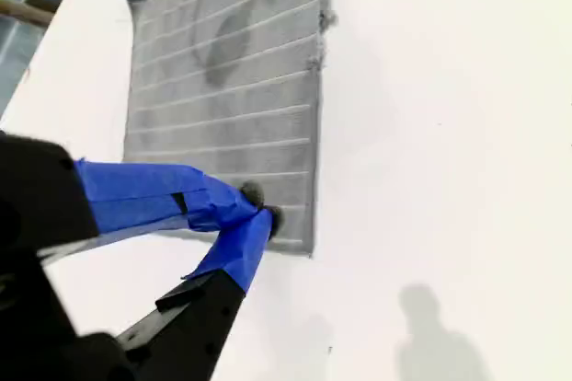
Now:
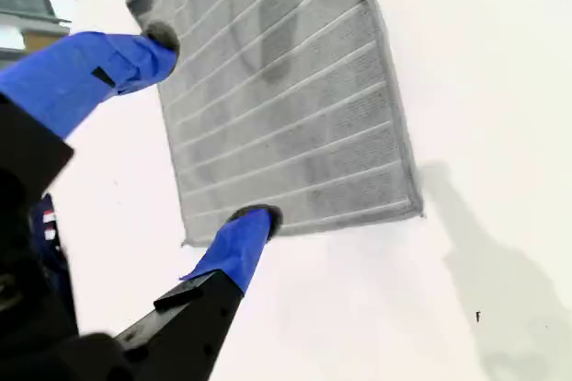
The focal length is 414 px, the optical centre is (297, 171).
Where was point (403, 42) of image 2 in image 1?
[331, 113]
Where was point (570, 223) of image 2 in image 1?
[408, 293]
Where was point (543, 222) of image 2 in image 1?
[391, 287]
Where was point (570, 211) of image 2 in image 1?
[410, 284]
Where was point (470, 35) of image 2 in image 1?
[378, 126]
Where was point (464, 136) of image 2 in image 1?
[355, 203]
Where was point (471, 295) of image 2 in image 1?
[328, 332]
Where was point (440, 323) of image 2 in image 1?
[300, 349]
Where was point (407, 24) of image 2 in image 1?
[338, 100]
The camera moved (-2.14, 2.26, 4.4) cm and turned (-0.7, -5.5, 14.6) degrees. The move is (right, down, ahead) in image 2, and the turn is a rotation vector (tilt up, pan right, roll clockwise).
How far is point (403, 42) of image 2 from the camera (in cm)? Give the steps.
Same point in image 1: (331, 113)
Lens distortion: small
Without the rotation = (331, 113) rotated by (0.7, 5.5, -14.6) degrees = (354, 95)
Shift in y = 95 - 42 = 53 px
Pixels from centre = 95 - 171 = -76 px
Depth = (focal length × move down - pixels from centre × move ahead) / shift = (414 × 2.26 - (-76) × 4.4) / 53 = (935.64 - (-334.4)) / 53 = 1270.04 / 53 = 24.0 cm
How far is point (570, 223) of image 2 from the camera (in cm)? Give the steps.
Same point in image 1: (408, 293)
Lens distortion: small
Without the rotation = (408, 293) rotated by (0.7, 5.5, -14.6) degrees = (479, 254)
Shift in x = 479 - 570 = -91 px
Pixels from centre = 479 - 297 = 182 px
Depth = (focal length × move right - pixels from centre × move ahead) / shift = (414 × (-2.14) - 182 × 4.4) / (-91) = (-885.96 - 800.8) / (-91) = -1686.76 / (-91) = 18.5 cm
